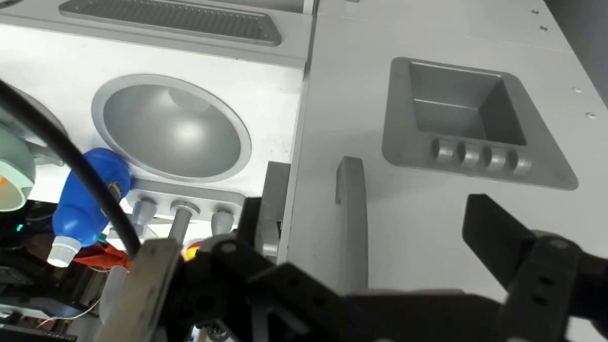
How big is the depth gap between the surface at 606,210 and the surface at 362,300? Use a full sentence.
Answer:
Taking the surface at 362,300 as the reference, the surface at 606,210 is farther away by 0.172 meters.
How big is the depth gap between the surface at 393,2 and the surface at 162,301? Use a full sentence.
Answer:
Taking the surface at 162,301 as the reference, the surface at 393,2 is farther away by 0.300 meters.
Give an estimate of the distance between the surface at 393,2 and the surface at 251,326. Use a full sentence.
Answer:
A string stretched from the surface at 393,2 to the surface at 251,326 would measure 0.378 meters.
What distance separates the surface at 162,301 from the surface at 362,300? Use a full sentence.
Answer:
Taking depth into account, the surface at 162,301 and the surface at 362,300 are 0.048 meters apart.
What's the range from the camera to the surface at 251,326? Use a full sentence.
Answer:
The camera depth at the surface at 251,326 is 0.099 meters.
